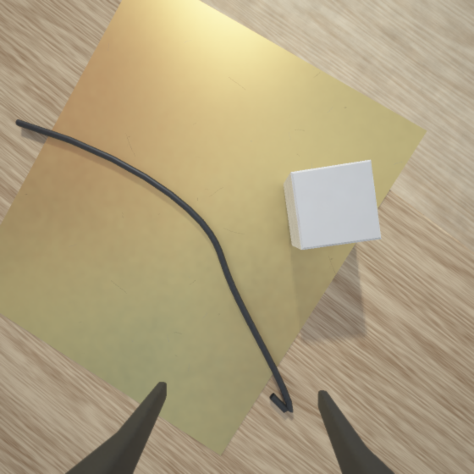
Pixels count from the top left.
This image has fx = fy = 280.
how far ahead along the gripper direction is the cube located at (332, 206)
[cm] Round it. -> Something like 7 cm.
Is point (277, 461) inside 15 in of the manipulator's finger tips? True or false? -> true
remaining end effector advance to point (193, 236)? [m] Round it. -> About 0.13 m.
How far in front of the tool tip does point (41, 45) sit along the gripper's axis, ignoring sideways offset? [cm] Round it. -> 13 cm from the fingertips.
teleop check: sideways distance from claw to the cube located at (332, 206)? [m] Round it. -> 0.06 m right, more or less.
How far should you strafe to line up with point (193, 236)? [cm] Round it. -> Looks like 5 cm left.
